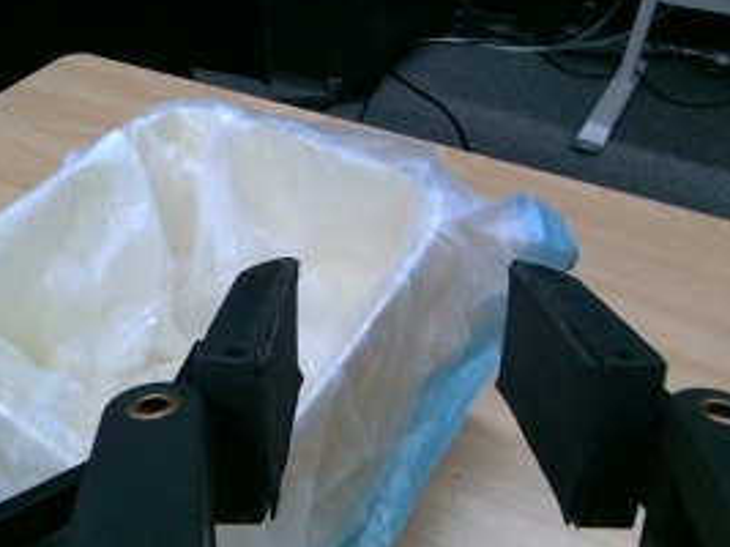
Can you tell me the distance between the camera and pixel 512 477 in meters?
0.302

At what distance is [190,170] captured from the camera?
0.950ft

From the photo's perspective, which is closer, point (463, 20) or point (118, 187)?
point (118, 187)

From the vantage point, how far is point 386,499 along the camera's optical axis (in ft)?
0.769

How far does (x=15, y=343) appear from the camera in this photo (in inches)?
9.43

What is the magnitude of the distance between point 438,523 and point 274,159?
7.47 inches

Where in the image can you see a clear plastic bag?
[113, 269]

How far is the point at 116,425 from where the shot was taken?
0.208 ft

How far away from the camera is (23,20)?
112.9 centimetres

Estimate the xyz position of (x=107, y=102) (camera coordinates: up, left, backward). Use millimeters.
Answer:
(164, 248, -563)

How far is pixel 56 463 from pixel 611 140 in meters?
1.618

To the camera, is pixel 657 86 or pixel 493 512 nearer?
pixel 493 512

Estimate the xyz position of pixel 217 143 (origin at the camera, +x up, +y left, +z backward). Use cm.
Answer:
(6.2, 7.0, -27.9)

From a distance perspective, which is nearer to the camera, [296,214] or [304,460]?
[304,460]

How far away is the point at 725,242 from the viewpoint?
40.8 centimetres

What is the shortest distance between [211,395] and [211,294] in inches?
9.52

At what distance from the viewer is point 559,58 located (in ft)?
6.035

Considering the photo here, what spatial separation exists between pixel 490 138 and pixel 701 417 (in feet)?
5.210
